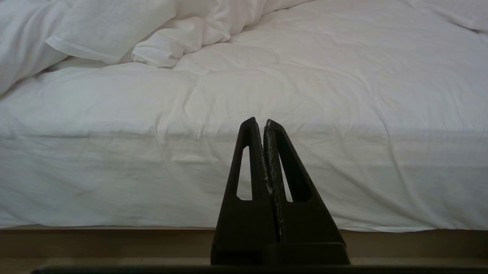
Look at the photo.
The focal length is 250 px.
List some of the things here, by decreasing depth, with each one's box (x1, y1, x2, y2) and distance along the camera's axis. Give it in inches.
1. white blanket: [46, 0, 310, 67], 19.6 in
2. white bed: [0, 0, 488, 232], 15.8 in

